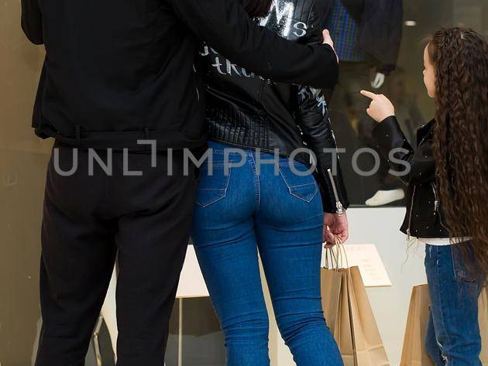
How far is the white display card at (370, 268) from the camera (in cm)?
376.0
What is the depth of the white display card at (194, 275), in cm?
359.2
